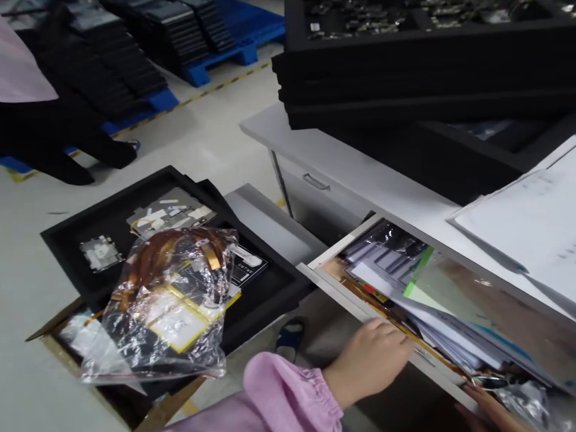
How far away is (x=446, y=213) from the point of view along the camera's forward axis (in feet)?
1.104

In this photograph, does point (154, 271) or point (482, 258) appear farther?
point (154, 271)

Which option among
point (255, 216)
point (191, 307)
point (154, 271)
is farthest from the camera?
point (255, 216)

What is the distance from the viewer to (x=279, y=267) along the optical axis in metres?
0.368

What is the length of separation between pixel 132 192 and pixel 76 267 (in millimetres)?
208

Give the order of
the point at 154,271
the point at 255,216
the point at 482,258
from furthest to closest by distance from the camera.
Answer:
the point at 255,216 > the point at 154,271 > the point at 482,258

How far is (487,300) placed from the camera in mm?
343

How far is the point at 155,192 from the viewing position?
1.599 feet

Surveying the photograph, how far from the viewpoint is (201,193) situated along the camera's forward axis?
46.7 cm

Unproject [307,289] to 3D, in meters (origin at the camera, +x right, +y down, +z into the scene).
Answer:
(0.034, 0.166, 0.373)

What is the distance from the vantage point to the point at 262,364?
0.275 m

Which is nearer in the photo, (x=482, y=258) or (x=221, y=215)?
(x=482, y=258)

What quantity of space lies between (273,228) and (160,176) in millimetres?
277

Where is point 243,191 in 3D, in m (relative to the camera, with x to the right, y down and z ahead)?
(-0.116, -0.085, 0.605)

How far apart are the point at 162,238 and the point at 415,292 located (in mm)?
449

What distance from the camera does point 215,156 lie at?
73.04 inches

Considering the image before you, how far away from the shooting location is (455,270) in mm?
365

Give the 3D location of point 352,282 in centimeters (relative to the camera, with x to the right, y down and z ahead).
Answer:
(13.2, 18.0, 44.7)

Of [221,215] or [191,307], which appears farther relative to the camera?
[221,215]

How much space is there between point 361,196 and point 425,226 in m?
0.116

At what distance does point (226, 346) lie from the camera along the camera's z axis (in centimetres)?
33.4

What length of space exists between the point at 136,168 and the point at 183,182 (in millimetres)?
1341

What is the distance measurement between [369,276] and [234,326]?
266 mm
